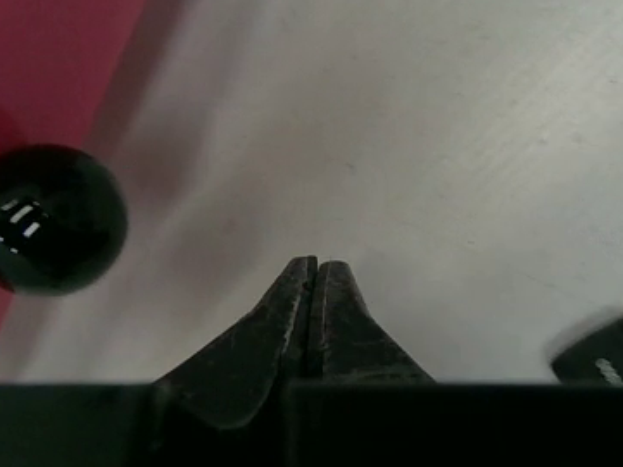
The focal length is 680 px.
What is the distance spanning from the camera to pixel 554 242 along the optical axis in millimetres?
167

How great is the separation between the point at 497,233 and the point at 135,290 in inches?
4.39

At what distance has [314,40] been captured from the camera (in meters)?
0.186

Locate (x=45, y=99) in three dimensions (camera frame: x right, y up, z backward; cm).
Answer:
(-5.3, 2.7, -13.5)

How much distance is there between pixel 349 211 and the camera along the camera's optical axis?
18.6 centimetres

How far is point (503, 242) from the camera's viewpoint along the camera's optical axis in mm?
172

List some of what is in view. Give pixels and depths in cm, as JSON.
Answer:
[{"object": "pink drawer", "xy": [64, 38], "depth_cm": 13.2}]

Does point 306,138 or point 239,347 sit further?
point 306,138

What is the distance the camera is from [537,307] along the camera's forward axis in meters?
0.170

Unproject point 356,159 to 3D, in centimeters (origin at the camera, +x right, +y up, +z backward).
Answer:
(1.2, 2.0, -18.5)

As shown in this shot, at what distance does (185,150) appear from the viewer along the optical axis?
203mm

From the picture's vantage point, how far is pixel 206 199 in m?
0.202

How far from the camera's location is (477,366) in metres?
0.177

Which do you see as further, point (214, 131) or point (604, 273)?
point (214, 131)

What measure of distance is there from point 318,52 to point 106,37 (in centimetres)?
6.3

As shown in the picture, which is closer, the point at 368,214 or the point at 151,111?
the point at 368,214

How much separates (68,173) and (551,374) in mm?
123

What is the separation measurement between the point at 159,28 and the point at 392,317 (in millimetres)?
110
